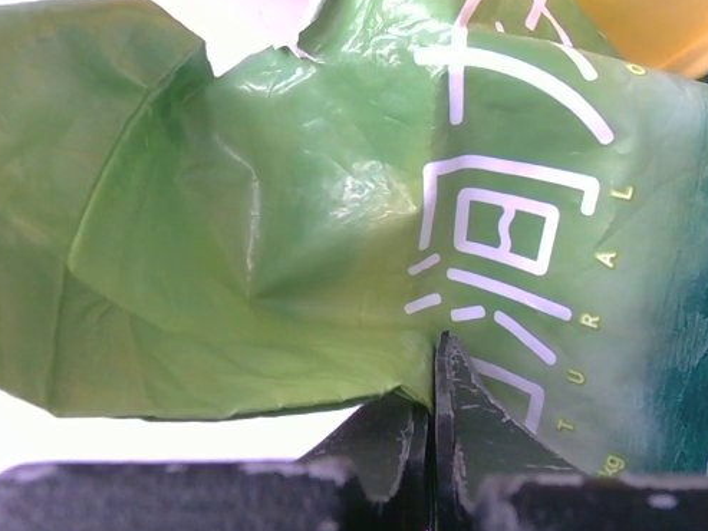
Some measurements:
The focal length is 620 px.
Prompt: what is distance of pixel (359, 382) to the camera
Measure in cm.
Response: 14 cm

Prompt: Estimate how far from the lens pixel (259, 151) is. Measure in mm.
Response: 150 mm

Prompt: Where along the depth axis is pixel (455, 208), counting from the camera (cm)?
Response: 13 cm

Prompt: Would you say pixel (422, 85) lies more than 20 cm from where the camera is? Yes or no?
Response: no

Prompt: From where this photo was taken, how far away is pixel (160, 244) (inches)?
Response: 6 in

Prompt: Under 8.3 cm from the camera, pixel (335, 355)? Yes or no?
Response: no

